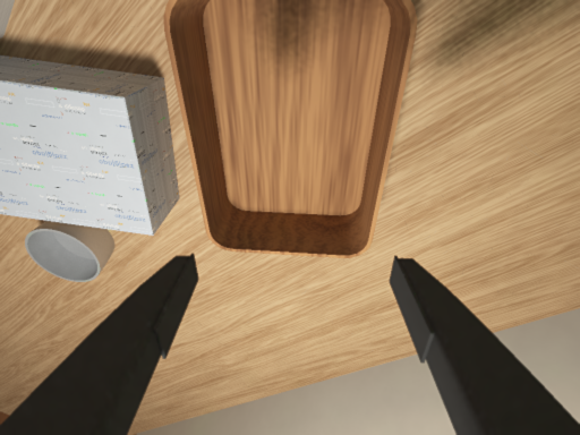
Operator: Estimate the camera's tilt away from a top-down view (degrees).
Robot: 36
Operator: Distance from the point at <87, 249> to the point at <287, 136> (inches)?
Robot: 12
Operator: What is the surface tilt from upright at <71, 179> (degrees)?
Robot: 90
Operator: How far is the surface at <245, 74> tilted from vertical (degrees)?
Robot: 90
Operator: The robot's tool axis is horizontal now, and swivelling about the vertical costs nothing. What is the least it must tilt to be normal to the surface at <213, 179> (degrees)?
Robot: 0
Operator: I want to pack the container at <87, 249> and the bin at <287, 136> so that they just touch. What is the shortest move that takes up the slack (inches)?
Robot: 6
